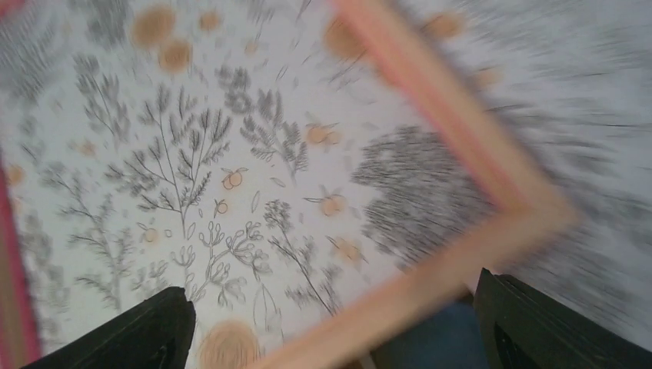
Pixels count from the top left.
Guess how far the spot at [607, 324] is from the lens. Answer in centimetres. Its depth is about 15.3 cm.
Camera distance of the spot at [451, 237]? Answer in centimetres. The depth is 17.8 cm.
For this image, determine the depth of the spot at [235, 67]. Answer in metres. It's 0.240 m away.
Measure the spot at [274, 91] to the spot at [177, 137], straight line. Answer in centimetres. My estimate is 7.8 cm.
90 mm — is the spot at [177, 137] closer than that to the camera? No
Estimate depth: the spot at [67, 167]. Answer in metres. 0.253 m, roughly.
